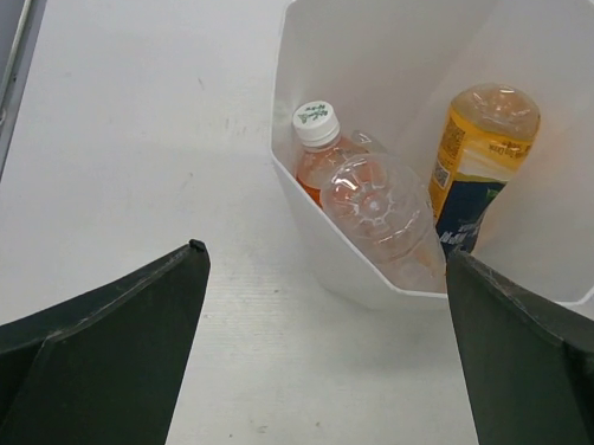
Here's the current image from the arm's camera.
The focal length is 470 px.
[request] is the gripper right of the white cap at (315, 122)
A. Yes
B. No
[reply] A. Yes
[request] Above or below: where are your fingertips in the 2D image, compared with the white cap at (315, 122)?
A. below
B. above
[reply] A. below
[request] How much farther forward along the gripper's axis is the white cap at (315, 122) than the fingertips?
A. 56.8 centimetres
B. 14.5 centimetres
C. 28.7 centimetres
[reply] B. 14.5 centimetres
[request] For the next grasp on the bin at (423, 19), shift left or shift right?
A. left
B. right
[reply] B. right
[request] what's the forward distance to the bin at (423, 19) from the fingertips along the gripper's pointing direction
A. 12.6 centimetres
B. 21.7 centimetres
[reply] B. 21.7 centimetres
